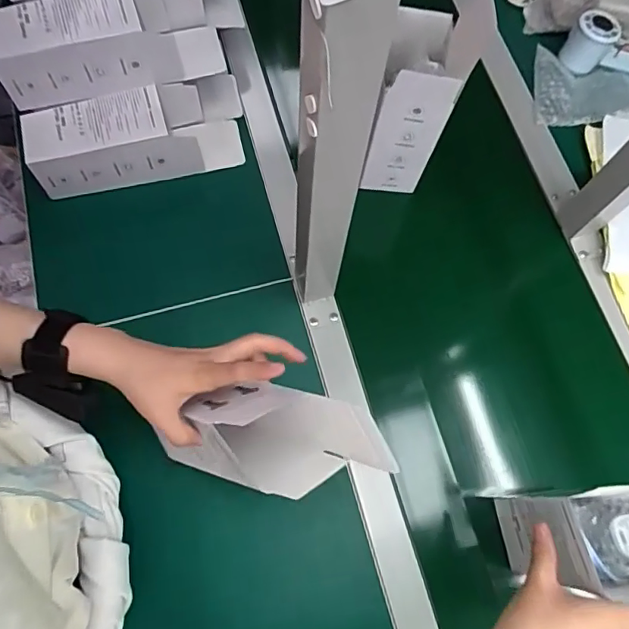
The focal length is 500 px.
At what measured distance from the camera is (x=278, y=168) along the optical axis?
2.884 feet

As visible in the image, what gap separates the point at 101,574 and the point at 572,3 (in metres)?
0.88

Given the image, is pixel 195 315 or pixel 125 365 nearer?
pixel 125 365

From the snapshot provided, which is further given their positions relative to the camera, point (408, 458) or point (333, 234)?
point (408, 458)

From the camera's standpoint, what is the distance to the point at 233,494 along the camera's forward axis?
21.57 inches

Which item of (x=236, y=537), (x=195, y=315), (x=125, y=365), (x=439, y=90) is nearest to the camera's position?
(x=125, y=365)

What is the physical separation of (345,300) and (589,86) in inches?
20.26

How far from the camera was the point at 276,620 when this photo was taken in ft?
1.71

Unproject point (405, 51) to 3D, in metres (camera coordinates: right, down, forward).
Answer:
(0.092, -0.268, 0.524)

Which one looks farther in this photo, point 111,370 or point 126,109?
point 126,109

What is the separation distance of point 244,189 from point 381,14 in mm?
422

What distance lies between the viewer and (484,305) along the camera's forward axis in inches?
36.06

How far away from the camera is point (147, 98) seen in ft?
1.99

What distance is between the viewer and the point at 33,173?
0.58m

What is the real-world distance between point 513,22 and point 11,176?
0.96 metres

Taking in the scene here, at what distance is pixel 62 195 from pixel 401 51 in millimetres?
426

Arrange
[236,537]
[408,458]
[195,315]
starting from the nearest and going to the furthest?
[236,537]
[195,315]
[408,458]

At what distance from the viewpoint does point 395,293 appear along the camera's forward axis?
954 millimetres

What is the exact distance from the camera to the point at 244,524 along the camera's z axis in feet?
1.79

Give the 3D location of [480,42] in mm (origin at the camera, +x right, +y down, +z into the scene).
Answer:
(145, -239, 453)

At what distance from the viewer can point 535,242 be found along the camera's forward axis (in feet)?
2.56

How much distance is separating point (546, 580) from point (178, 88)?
62.9 cm

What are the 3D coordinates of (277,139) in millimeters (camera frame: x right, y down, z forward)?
(-62, -287, 835)
